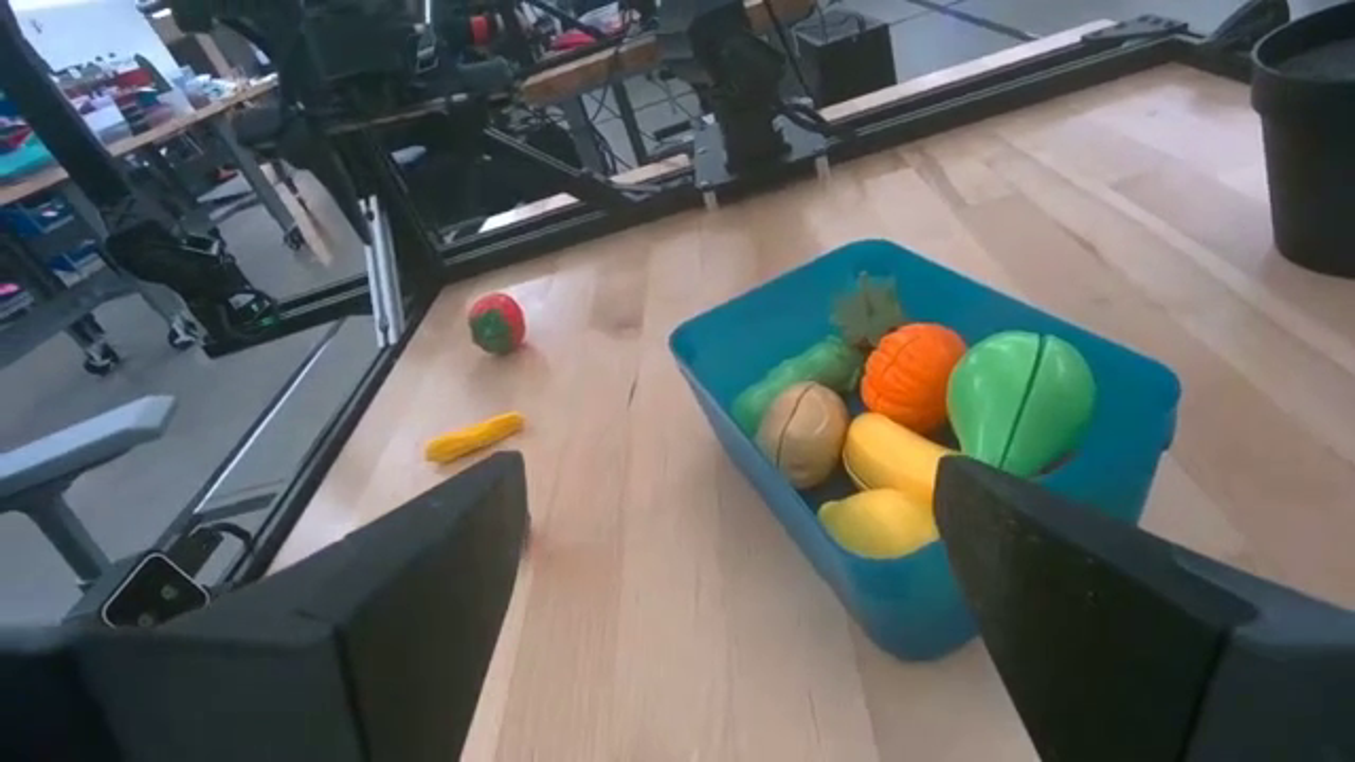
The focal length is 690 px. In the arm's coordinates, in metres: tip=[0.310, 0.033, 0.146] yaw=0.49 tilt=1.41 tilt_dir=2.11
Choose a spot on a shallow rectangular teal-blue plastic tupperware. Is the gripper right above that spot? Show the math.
Shallow rectangular teal-blue plastic tupperware: pixel (900, 593)
Spot straight below the gripper: below the image
Gap right in the image: about 0.027 m
Gap up in the image: about 0.065 m
Image right, in the arm's axes = (cos(yaw), sin(yaw)) = (cos(0.49), sin(0.49)) = (0.882, 0.471)
Image up, in the arm's axes = (-sin(yaw), cos(yaw)) = (-0.471, 0.882)
Move = gap right * image right + gap up * image up = 0.027 * (0.882, 0.471) + 0.065 * (-0.471, 0.882) = (-0.007, 0.070) m
New position = tip + move = (0.310, 0.033) + (-0.007, 0.070) = (0.303, 0.103) m
Length of the move = sqrt((-0.007)^2 + 0.070^2) = 0.070 m
Lined up (within 0.02 m)? 0.070 >= 0.02, so no
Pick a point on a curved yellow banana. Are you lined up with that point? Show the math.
Curved yellow banana: pixel (458, 443)
Spot straight below the gripper: below the image
Gap right in the image: about -0.204 m
Gap up in the image: about 0.281 m
Image right, in the arm's axes = (cos(yaw), sin(yaw)) = (cos(0.49), sin(0.49)) = (0.882, 0.471)
Image up, in the arm's axes = (-sin(yaw), cos(yaw)) = (-0.471, 0.882)
Move = gap right * image right + gap up * image up = -0.204 * (0.882, 0.471) + 0.281 * (-0.471, 0.882) = (-0.312, 0.152) m
New position = tip + move = (0.310, 0.033) + (-0.312, 0.152) = (-0.002, 0.185) m
Length of the move = sqrt((-0.312)^2 + 0.152^2) = 0.347 m
Lined up (within 0.02 m)? 0.347 >= 0.02, so no
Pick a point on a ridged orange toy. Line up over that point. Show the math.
Ridged orange toy: pixel (911, 363)
Spot straight below the gripper: below the image
Gap right in the image: about 0.065 m
Gap up in the image: about 0.183 m
Image right, in the arm's axes = (cos(yaw), sin(yaw)) = (cos(0.49), sin(0.49)) = (0.882, 0.471)
Image up, in the arm's axes = (-sin(yaw), cos(yaw)) = (-0.471, 0.882)
Move = gap right * image right + gap up * image up = 0.065 * (0.882, 0.471) + 0.183 * (-0.471, 0.882) = (-0.029, 0.192) m
New position = tip + move = (0.310, 0.033) + (-0.029, 0.192) = (0.281, 0.225) m
Length of the move = sqrt((-0.029)^2 + 0.192^2) = 0.194 m
Lined up before moving (within 0.02 m)? 0.194 >= 0.02, so no
